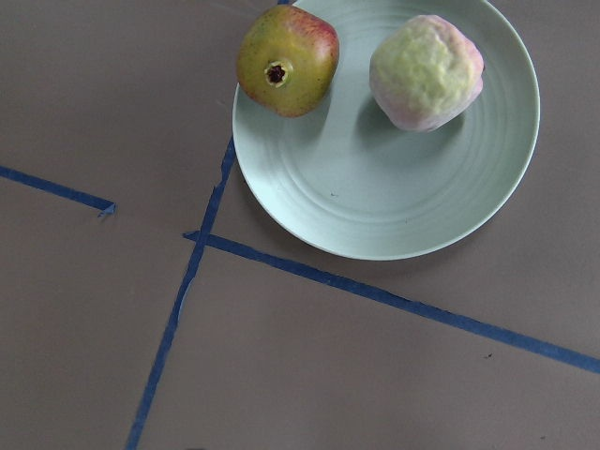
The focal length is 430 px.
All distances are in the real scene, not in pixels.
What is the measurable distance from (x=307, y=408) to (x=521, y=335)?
6.71 inches

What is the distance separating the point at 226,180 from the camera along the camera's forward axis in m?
0.374

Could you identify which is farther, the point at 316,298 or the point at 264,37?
the point at 316,298

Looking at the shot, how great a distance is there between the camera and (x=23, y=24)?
437mm

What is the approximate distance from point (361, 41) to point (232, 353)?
0.278 metres

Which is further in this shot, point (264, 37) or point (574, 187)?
point (574, 187)

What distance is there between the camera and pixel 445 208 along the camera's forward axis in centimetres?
32.3

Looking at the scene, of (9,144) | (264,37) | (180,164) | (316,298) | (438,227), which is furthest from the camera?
(9,144)

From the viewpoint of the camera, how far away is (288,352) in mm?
347

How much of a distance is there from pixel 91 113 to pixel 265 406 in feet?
1.009

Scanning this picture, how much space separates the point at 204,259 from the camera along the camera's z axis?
0.369 m

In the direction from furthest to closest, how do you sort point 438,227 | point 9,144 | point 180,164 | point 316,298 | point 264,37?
1. point 9,144
2. point 180,164
3. point 316,298
4. point 438,227
5. point 264,37

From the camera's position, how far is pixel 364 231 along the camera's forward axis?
33.4cm

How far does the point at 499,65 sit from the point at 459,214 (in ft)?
0.378

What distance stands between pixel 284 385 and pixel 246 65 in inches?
9.61

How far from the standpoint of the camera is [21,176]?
414mm

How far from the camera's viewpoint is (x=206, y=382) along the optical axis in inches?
14.02

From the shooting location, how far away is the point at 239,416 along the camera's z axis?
34.8 centimetres

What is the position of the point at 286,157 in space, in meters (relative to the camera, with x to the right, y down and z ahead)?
(-0.012, -0.054, 0.354)

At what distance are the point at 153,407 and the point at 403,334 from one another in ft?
0.707

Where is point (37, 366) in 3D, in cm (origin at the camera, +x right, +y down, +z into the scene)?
(-23.6, 12.8, 38.7)

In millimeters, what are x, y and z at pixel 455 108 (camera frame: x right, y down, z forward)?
(100, -75, 282)
